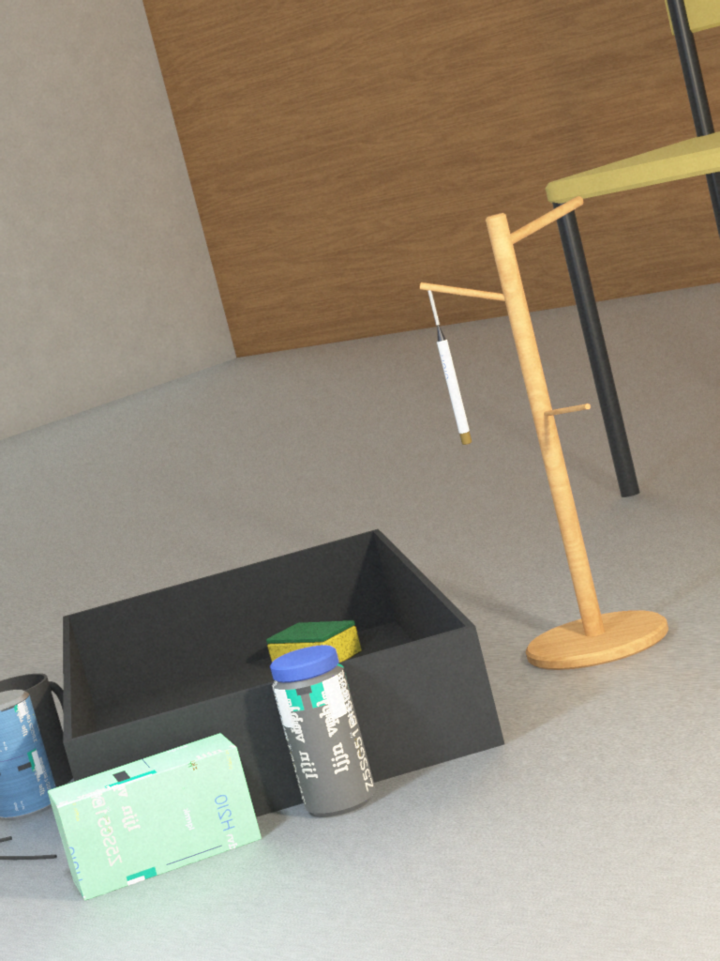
the sponge at 317,635/the box at 154,816 closer to camera: The box
straight-line distance the jar at 322,731 to the marker at 453,388: 0.5 m
the box at 154,816 grip opening: 0.1 m
the marker range from camera: 2.2 m
